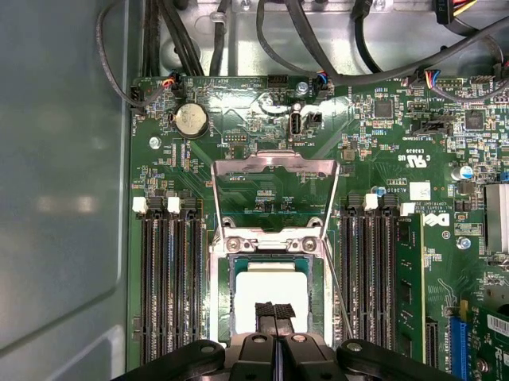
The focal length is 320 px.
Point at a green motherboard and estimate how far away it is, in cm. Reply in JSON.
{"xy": [417, 266], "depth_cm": 16.6}
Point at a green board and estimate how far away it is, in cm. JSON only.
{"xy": [370, 127], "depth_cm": 20.0}
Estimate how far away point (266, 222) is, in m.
0.20
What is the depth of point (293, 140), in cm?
20.1
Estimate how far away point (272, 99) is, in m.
0.20
